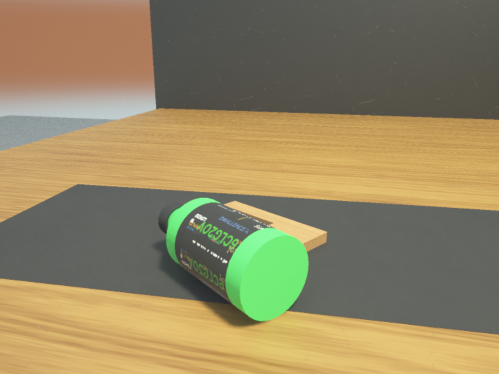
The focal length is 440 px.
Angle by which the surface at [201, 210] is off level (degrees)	20
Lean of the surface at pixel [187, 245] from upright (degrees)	16
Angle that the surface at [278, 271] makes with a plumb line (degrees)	0
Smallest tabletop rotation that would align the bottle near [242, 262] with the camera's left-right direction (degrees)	52
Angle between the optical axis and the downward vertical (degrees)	73
